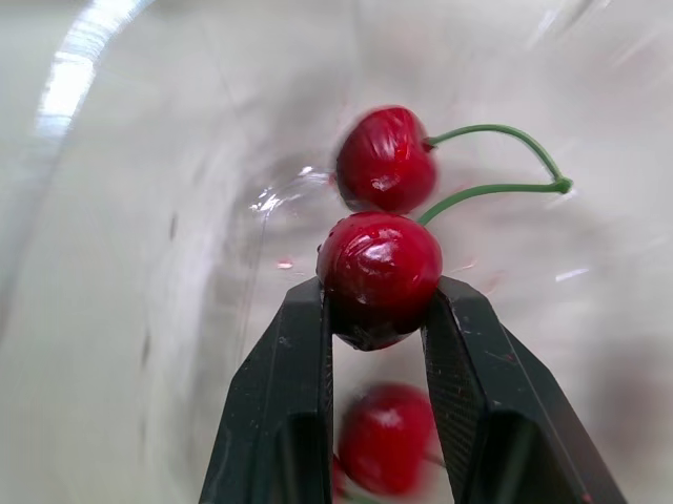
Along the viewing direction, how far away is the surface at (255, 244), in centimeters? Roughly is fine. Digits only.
15
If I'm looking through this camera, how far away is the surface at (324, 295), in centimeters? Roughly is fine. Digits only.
8
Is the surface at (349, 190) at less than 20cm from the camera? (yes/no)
yes
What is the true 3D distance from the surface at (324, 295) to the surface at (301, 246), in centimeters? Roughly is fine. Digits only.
7
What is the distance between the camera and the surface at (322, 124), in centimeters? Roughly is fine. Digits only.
16
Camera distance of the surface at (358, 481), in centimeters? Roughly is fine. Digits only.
11
